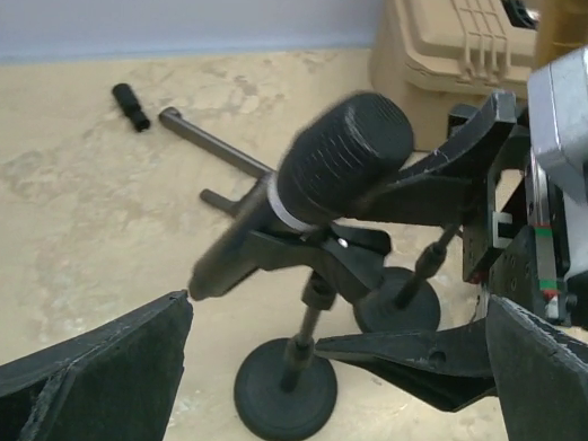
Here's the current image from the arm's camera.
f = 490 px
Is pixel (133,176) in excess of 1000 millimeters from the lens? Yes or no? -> no
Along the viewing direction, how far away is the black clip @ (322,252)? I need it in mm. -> 258
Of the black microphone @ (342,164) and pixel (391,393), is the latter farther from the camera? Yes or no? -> yes
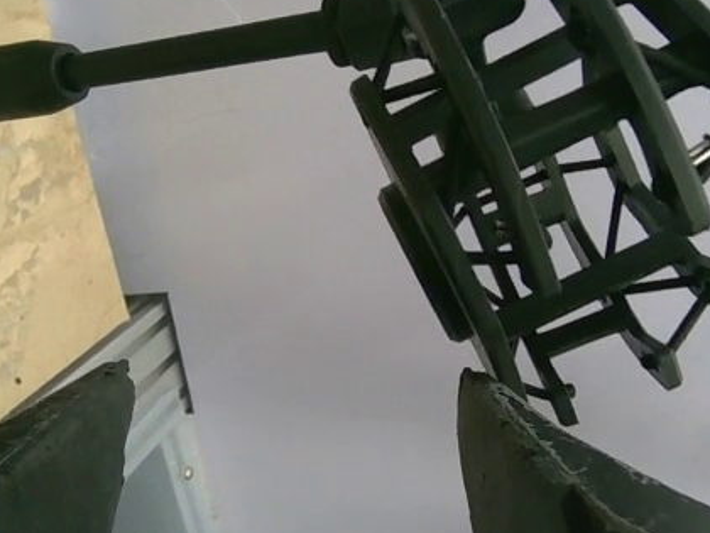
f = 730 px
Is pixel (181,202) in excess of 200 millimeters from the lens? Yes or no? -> yes
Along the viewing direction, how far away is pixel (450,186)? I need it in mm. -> 140
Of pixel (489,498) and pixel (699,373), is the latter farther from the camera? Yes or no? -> yes
